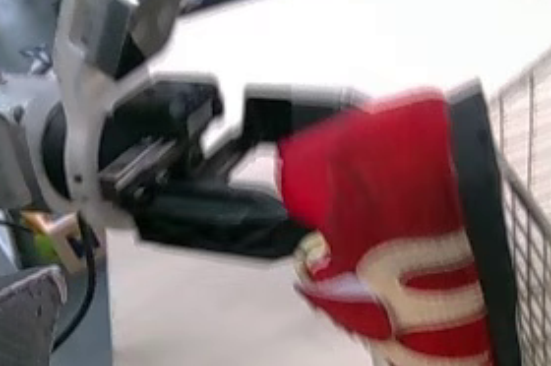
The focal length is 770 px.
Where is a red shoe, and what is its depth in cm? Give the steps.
Pixel: (398, 178)
Edges: (322, 309), (512, 275)
Span in the image = √((512 - 322)² + (309 - 275)²) = 193 px
True span ≈ 5.9 cm
Depth = focal length × true span / span in the image = 770 × 5.9 / 193 = 23.5 cm
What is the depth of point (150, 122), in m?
0.303
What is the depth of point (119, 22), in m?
0.269
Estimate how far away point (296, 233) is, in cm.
26.4
